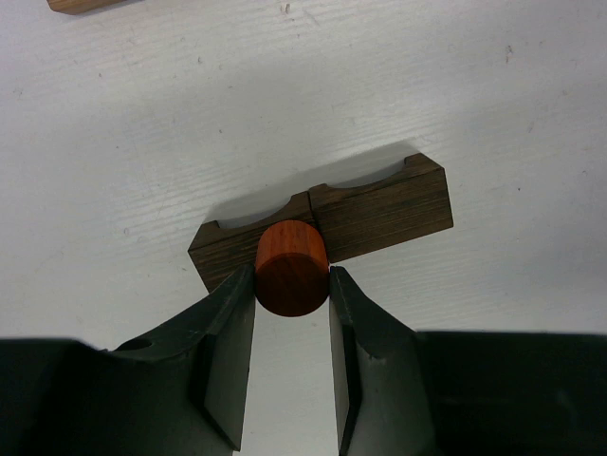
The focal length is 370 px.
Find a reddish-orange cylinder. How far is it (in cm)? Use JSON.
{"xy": [292, 267], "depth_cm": 14.1}
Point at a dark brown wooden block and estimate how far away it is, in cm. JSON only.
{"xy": [379, 203], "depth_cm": 16.5}
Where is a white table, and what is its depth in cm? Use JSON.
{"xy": [493, 114], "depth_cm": 18.9}
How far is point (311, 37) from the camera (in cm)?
16.6
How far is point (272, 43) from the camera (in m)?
0.166
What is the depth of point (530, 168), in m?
0.201
